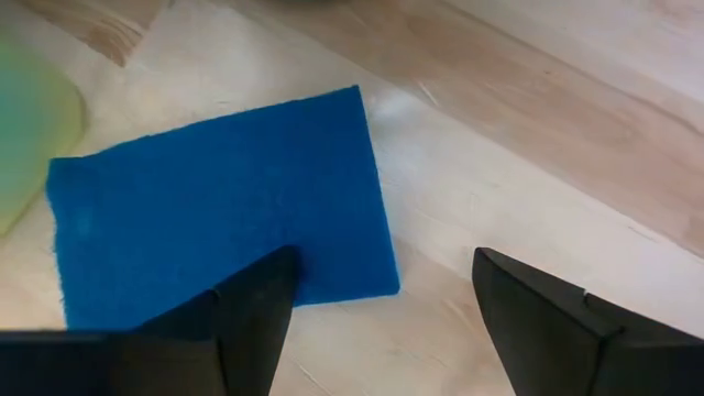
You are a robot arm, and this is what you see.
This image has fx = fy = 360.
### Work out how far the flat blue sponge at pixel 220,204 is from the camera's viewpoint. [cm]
about 11.5 cm

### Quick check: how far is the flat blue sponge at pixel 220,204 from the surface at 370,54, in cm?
about 7.0 cm

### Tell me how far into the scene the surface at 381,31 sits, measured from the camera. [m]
about 0.122 m

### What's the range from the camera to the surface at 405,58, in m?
about 0.120 m

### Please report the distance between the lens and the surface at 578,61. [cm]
about 11.4 cm

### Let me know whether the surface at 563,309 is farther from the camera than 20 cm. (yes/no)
no

